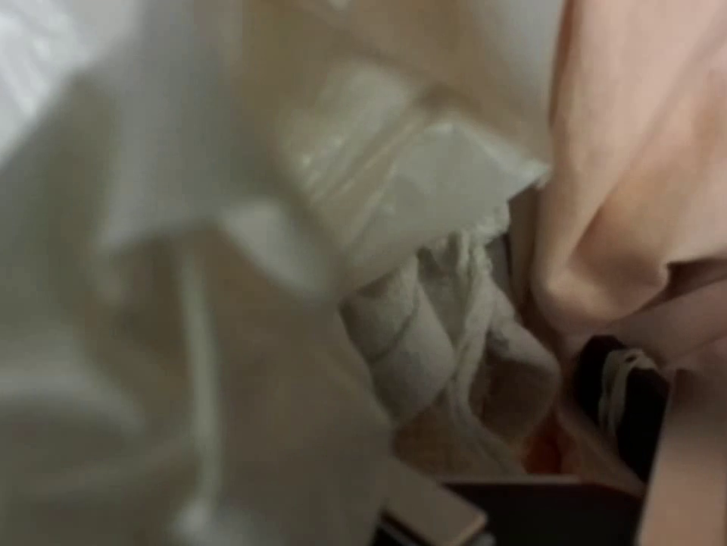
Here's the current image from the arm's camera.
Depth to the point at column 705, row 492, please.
8.7 cm
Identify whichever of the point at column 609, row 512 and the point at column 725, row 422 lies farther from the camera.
the point at column 725, row 422
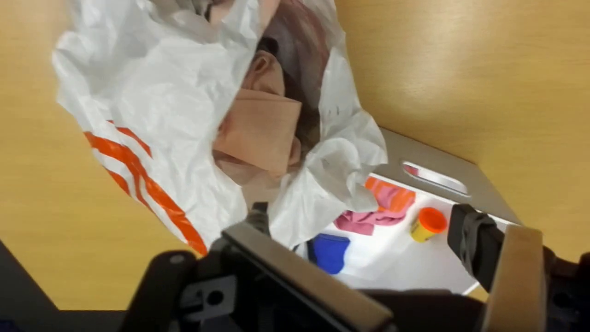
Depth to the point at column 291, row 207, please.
28.8 cm
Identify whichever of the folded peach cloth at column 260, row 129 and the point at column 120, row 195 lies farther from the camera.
the point at column 120, row 195
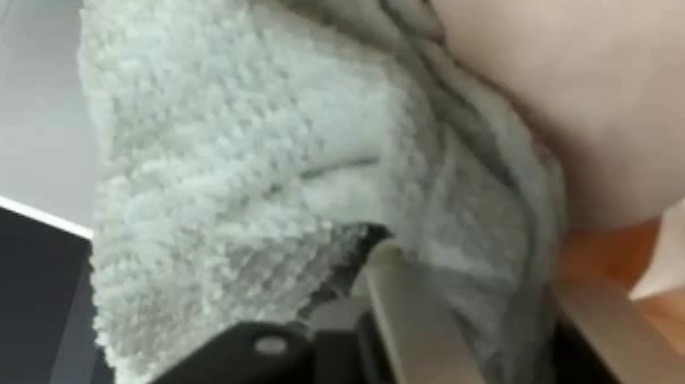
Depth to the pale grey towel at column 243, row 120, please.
14.2 cm
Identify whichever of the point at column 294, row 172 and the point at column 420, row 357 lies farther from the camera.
the point at column 294, row 172
